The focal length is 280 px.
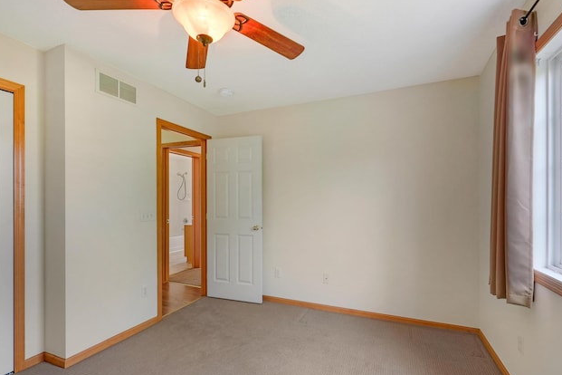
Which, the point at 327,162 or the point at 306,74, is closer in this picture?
the point at 306,74

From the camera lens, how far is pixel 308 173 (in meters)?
3.35

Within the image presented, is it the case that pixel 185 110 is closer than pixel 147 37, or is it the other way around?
pixel 147 37

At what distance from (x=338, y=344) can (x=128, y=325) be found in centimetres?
195

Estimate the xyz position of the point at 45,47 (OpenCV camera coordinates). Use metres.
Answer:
(-1.83, -1.09, 2.15)

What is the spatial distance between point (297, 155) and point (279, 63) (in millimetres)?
1236

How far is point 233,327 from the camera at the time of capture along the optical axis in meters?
2.79

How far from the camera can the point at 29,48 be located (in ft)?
6.96

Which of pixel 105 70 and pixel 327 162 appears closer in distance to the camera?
pixel 105 70

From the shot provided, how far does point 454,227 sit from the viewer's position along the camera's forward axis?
8.96ft

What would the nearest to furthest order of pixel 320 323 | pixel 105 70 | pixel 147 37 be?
pixel 147 37, pixel 105 70, pixel 320 323

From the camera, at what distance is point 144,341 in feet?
8.26

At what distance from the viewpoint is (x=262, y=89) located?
2.95m

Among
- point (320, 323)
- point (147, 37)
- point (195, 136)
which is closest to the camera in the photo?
point (147, 37)

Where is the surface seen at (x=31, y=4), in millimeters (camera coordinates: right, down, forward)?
(-1493, -1095, 1650)

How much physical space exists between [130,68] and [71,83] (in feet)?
1.65

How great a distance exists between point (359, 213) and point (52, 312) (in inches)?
115

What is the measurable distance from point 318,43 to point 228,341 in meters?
2.62

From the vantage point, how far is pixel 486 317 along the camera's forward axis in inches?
96.2

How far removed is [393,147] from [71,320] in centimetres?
328

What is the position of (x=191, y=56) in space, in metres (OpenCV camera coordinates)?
(-0.52, -0.76, 1.61)

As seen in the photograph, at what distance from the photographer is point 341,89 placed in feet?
9.76

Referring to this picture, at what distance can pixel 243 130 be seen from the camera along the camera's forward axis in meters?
3.74
